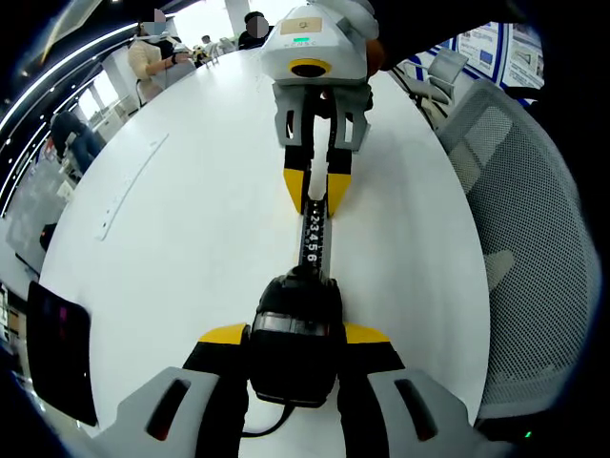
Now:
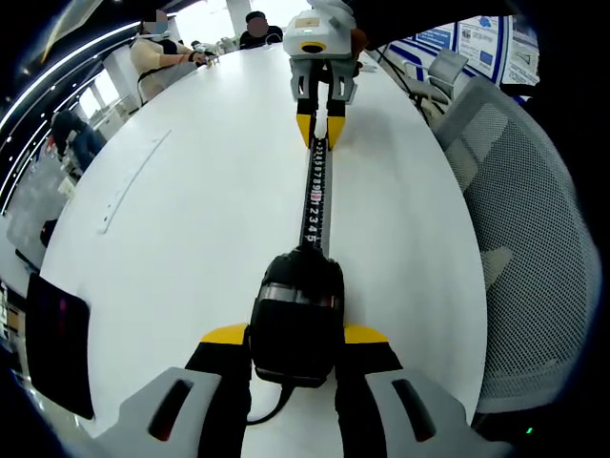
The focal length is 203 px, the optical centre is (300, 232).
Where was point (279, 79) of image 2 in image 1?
hidden
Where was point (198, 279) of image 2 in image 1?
[198, 284]
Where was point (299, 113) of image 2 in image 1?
moved
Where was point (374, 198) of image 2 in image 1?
[375, 202]
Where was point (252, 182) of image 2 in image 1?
[251, 186]
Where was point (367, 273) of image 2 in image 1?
[368, 278]
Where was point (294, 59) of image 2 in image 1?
moved
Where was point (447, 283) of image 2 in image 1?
[449, 287]
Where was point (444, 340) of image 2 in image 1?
[446, 344]
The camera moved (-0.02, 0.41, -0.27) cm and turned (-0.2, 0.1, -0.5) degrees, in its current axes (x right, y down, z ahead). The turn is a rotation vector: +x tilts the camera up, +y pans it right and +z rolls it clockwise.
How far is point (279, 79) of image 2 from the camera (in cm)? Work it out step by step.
Same point in image 1: hidden, so can't triangulate
Estimated depth ≈ 46.1 cm
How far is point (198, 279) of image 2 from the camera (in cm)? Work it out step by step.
Same point in image 1: (198, 284)
Lens distortion: too large to triangulate
Estimated depth ≈ 18.9 cm
